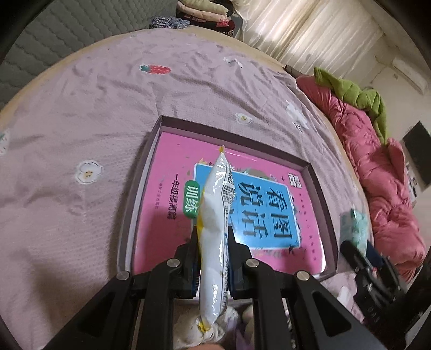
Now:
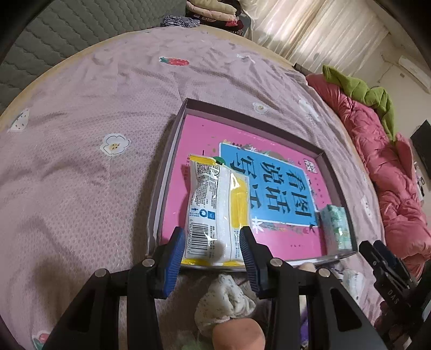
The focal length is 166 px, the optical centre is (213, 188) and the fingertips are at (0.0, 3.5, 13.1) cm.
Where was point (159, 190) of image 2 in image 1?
[130, 220]
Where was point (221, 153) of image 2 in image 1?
[196, 176]
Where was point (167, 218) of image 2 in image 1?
[139, 250]
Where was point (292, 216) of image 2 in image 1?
[270, 240]
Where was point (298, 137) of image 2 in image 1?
[281, 151]
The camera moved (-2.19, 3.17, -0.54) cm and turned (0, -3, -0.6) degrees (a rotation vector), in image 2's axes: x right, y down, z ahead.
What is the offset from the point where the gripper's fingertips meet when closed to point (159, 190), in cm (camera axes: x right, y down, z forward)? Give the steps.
In image 1: (130, 220)
Lens distortion: too large to triangulate
Estimated depth ≈ 14.5 cm
Right of the camera ≈ -4.9 cm
Down from the camera ≈ 0.2 cm
From the fingertips = (right, down, depth) − fingertips = (-4.9, 0.2, 14.5) − (0.0, 3.5, 13.1) = (-4.9, -3.3, 1.4) cm
If I closed now, would that point be between the fingertips? no
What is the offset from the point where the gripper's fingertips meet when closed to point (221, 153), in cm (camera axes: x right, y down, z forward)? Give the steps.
In image 1: (196, 176)
Lens distortion: small
With the camera's turn undone = (196, 176) rotated by (0, 3, 0.6) degrees = (205, 176)
Shift in y = 176 − 153 = 23 px
Pixels from centre = 176 − 188 = -12 px
Depth = (focal length × move down − pixels from centre × move ahead) / shift = (166 × 3.17 − (-12) × (-0.54)) / 23 = (526.22 − 6.48) / 23 = 519.74 / 23 = 22.6 cm
Right of the camera = (x − centre x) × depth / focal length = (221 − 213) × 22.6 / 166 = 1.1 cm
Down from the camera = (y − centre y) × depth / focal length = (153 − 188) × 22.6 / 166 = -4.8 cm
From the fingertips = (right, down, depth) − fingertips = (1.1, -4.8, 22.6) − (0.0, 3.5, 13.1) = (1.1, -8.3, 9.5) cm
If I closed now, would that point be between the fingertips? no
